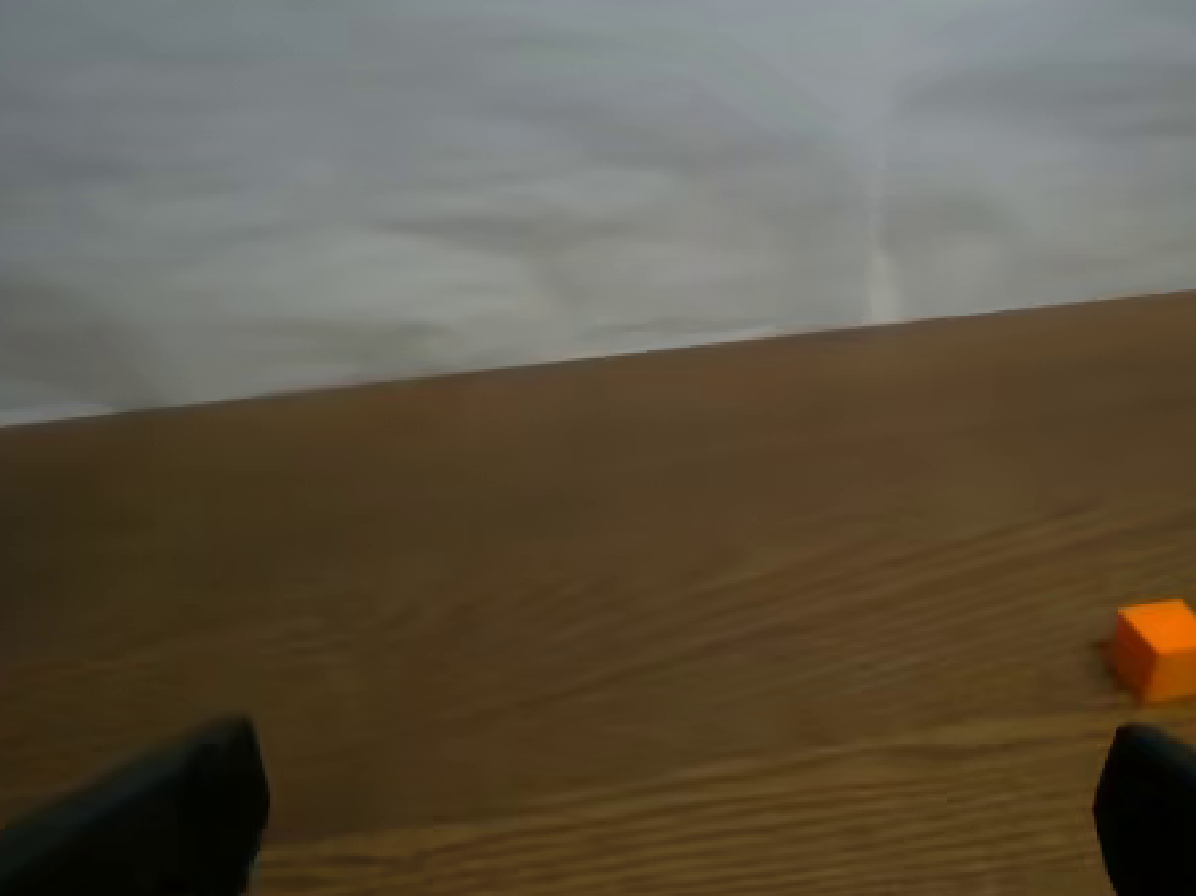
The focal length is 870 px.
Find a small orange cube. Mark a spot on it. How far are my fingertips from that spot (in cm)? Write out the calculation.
Where the fingertips would meet: at (673, 777), depth ≈ 9.6 cm
Small orange cube: at (1162, 645), depth ≈ 31.8 cm
Ahead = object depth − fingertip depth = 31.8 − 9.6 = 22.2 cm
Right of the fingertips ≈ 18.1 cm
Down from the fingertips ≈ 3.4 cm
Straight-line distance = √(ahead² + right² + down²) = √(22.2² + 18.1² + 3.4²) = 28.8 cm
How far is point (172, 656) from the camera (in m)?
0.38
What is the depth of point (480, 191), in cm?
57.8
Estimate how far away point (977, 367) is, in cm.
59.2
